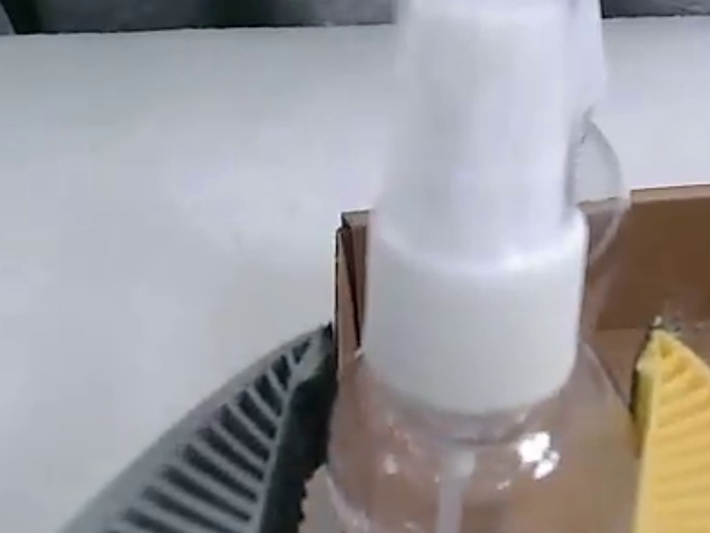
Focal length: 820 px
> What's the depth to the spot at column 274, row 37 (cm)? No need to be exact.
29 centimeters
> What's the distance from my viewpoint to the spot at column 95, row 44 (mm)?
289 millimeters
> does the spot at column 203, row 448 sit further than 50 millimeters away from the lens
yep
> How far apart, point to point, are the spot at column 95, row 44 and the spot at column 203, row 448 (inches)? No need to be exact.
9 inches
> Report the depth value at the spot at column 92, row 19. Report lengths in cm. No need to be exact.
31 centimeters
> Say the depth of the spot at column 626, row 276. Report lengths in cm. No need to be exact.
20 centimeters
